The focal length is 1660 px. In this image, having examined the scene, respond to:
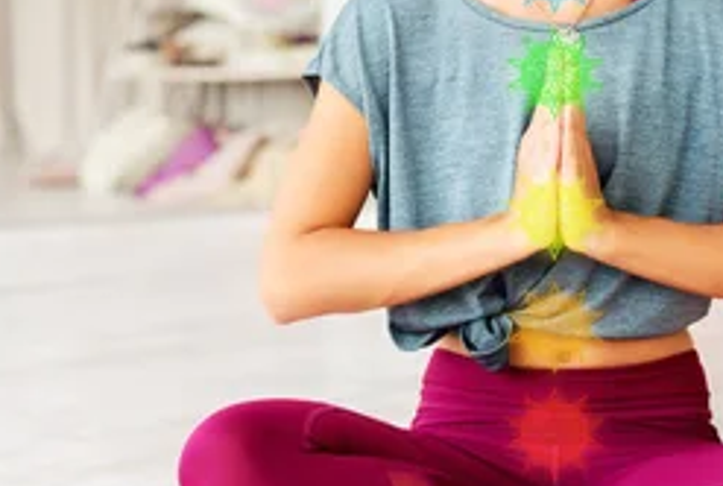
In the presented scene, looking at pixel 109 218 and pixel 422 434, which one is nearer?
pixel 422 434

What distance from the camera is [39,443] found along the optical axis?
6.16 ft

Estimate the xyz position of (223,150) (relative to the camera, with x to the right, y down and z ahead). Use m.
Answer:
(-0.40, -0.27, 4.80)

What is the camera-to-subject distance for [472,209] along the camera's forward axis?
111 cm

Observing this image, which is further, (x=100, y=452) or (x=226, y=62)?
(x=226, y=62)

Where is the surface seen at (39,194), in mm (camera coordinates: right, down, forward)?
(-924, -141, 4815)

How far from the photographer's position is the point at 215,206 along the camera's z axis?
4.56 meters

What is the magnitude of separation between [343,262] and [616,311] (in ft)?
0.62

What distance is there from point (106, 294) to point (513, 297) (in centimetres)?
203

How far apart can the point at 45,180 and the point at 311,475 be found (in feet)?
13.8

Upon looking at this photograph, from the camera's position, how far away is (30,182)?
5125 millimetres

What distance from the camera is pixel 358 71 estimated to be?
1.11m

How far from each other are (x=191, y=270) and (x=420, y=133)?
2329mm

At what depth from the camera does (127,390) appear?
7.07 ft

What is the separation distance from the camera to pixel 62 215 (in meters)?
4.24

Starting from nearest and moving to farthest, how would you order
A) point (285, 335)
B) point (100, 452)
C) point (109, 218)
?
point (100, 452) → point (285, 335) → point (109, 218)

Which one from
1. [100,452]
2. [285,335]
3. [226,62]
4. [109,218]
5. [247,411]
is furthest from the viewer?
[226,62]

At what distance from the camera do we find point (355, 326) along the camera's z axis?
266 cm

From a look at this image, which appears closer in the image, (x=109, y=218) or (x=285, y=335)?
(x=285, y=335)

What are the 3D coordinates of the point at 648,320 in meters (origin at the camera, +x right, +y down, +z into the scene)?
(0.19, 0.05, 1.11)

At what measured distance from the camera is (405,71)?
1.11 m

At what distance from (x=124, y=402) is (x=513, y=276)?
106 cm

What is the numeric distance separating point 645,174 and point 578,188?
0.45ft
